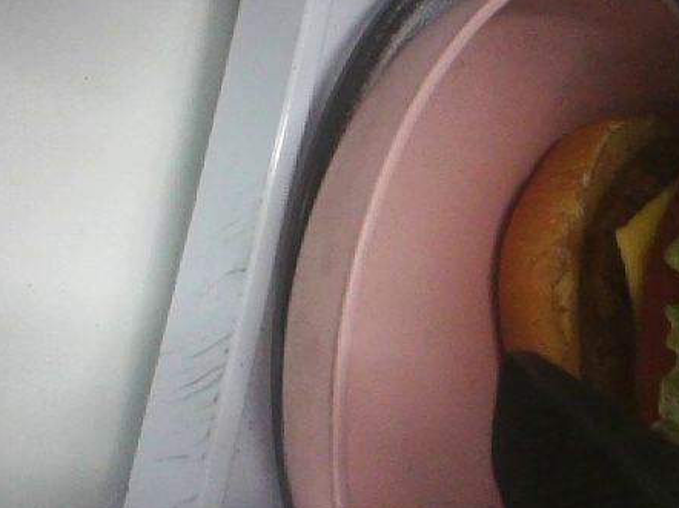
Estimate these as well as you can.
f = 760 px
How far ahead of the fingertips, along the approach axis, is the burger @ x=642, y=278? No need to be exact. 7 cm
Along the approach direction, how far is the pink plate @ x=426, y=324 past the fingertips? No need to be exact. 9 cm
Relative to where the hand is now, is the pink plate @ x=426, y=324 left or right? right
